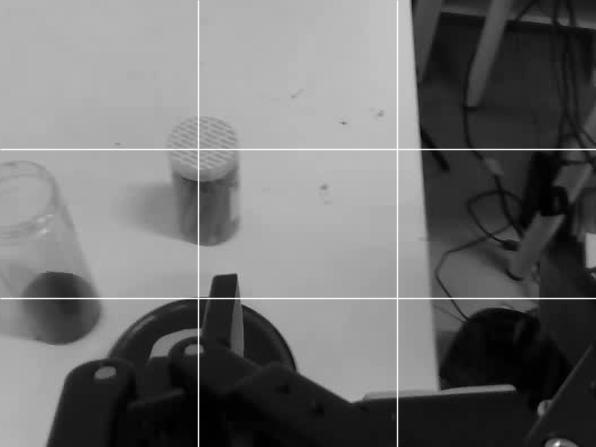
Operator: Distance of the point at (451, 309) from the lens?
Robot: 50.9in
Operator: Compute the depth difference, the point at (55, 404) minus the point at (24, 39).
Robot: -10.0in
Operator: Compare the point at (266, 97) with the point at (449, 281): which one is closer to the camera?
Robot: the point at (266, 97)
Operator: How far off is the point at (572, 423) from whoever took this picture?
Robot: 4.1in
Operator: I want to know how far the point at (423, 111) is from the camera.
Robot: 61.8in
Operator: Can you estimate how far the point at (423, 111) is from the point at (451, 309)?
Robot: 19.8in
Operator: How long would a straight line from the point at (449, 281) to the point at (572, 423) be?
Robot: 49.2in
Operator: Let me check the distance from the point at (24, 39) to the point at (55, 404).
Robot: 18.7in
